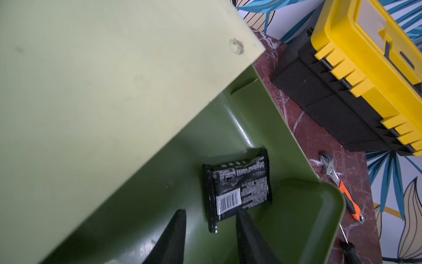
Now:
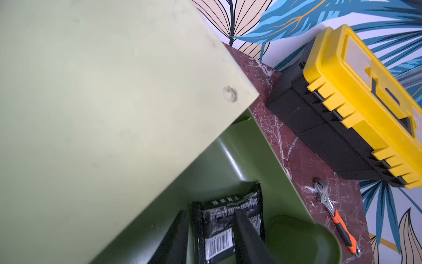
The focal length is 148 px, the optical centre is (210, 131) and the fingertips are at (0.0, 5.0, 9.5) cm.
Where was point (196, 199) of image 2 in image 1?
[205, 162]
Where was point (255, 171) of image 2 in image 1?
[262, 137]
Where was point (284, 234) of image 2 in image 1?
[290, 194]
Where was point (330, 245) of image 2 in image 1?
[334, 199]
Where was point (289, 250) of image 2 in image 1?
[295, 206]
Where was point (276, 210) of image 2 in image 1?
[282, 174]
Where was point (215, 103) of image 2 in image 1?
[221, 56]
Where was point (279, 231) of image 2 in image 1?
[285, 193]
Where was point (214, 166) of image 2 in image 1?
[222, 133]
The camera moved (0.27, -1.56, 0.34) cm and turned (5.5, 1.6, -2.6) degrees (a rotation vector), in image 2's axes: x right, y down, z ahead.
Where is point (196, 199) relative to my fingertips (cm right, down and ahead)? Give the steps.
In image 1: (205, 162)
Lens distortion: small, but non-square pixels can throw off triangulation
Depth by eye ≈ 13.0 cm
Right of the camera ≈ -1.3 cm
Down from the camera ≈ 5.6 cm
From the fingertips = (right, down, depth) − fingertips = (-1.3, 5.6, 13.0) − (0.0, 5.0, 9.5) = (-1.3, 0.6, 3.5) cm
If I closed now, would that point be between the fingertips? no
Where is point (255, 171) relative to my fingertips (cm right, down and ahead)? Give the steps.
In image 1: (262, 137)
Lens distortion: small, but non-square pixels can throw off triangulation
Depth by eye ≈ 15.0 cm
Right of the camera ≈ 4.5 cm
Down from the camera ≈ 3.8 cm
From the fingertips = (right, down, depth) − fingertips = (4.5, 3.8, 15.0) − (0.0, 5.0, 9.5) = (4.5, -1.2, 5.5) cm
If I closed now, would that point be between the fingertips? no
